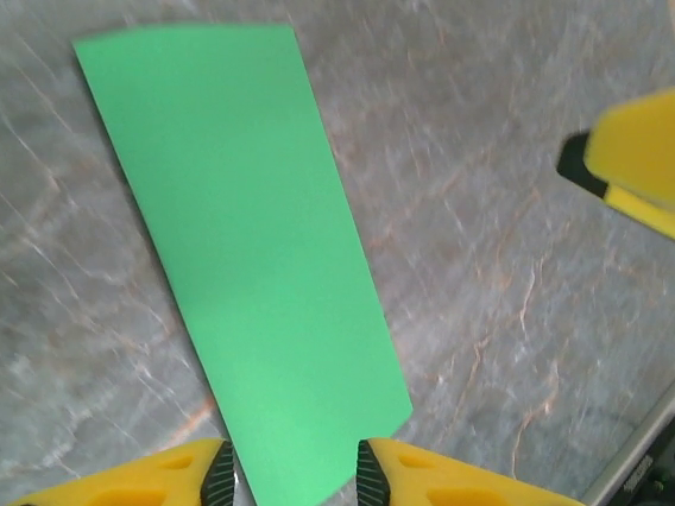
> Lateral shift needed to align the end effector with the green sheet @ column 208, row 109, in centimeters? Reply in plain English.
3.4 cm left or so.
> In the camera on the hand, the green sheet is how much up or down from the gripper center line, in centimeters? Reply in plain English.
Estimate: 5.5 cm up.
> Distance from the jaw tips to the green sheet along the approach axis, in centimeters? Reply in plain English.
Around 12.4 cm forward.
